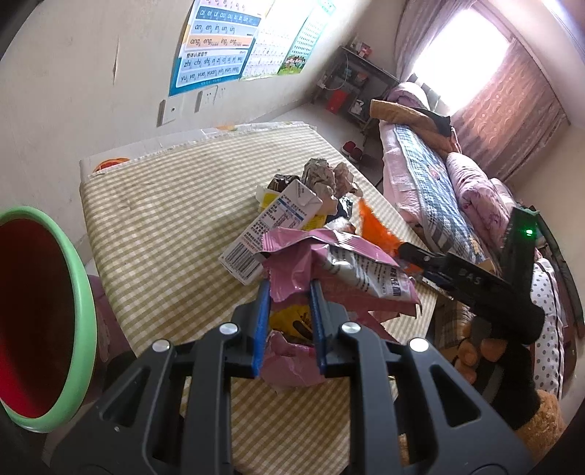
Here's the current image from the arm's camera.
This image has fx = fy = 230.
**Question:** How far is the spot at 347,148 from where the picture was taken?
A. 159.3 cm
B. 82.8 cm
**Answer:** A. 159.3 cm

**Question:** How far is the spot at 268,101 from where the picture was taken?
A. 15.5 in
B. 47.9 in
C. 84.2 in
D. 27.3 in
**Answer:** B. 47.9 in

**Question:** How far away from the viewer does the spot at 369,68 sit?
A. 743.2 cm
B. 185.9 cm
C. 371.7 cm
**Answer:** B. 185.9 cm

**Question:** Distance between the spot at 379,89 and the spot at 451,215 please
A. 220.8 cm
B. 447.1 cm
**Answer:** A. 220.8 cm

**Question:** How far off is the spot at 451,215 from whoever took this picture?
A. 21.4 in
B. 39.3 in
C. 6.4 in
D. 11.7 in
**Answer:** A. 21.4 in

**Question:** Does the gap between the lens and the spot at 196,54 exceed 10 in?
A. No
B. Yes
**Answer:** B. Yes

